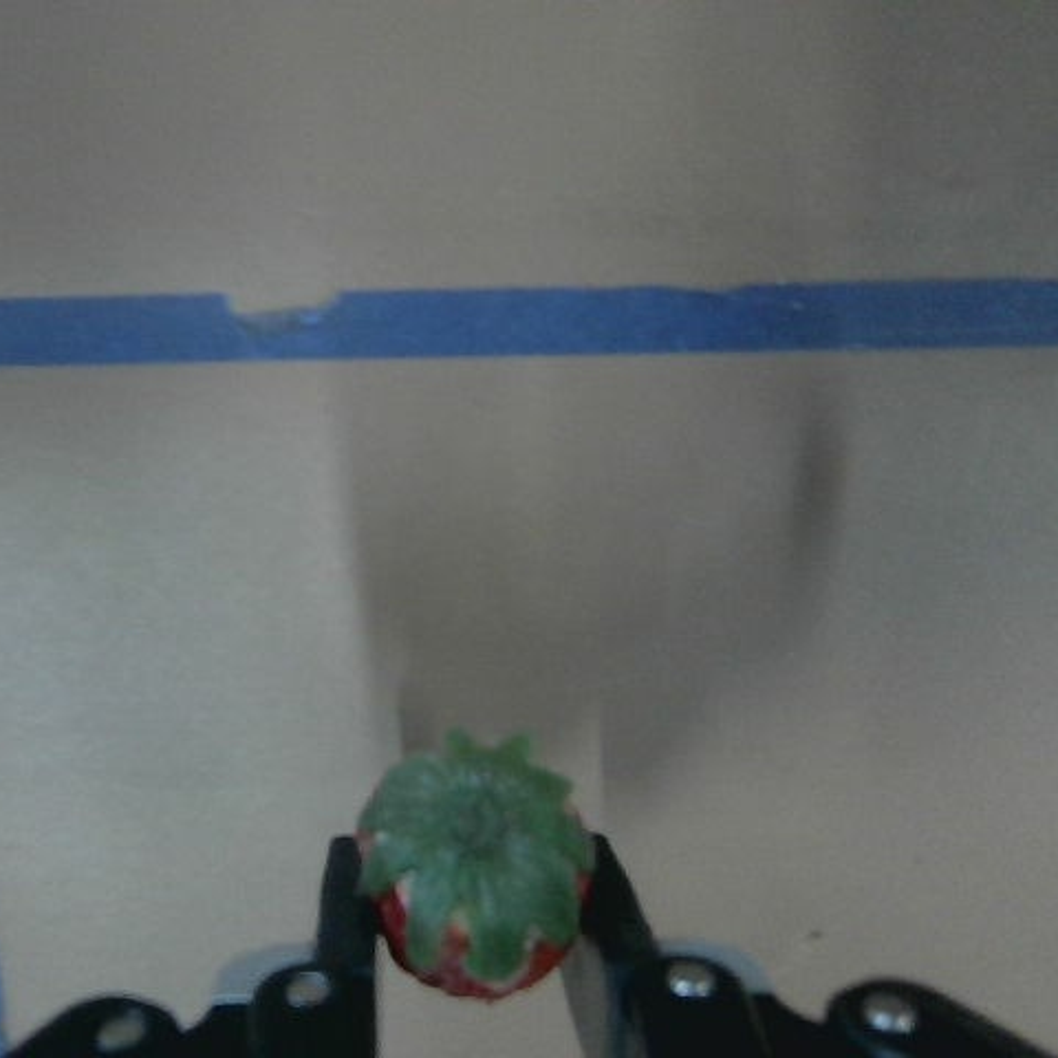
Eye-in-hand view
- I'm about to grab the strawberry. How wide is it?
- 2.8 centimetres
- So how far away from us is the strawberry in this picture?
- 12.7 centimetres
